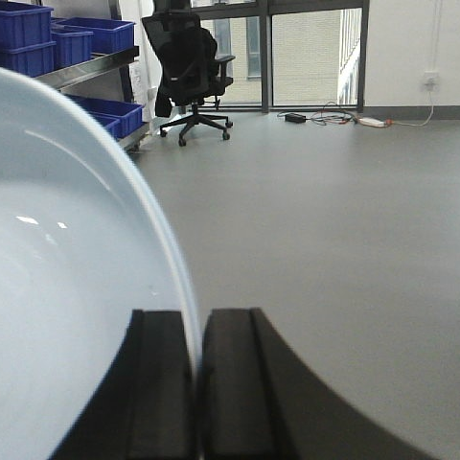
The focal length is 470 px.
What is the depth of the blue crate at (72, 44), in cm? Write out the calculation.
True size ≈ 17.9 cm
Edges: (72, 29), (72, 64)
Size in the image = 64 - 29 = 35 px
Distance = focal length · true size / size in the image = 470 · 17.9 / 35 = 240.4 cm
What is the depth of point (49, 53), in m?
2.359
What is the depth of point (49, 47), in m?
2.346
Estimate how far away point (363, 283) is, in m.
1.796
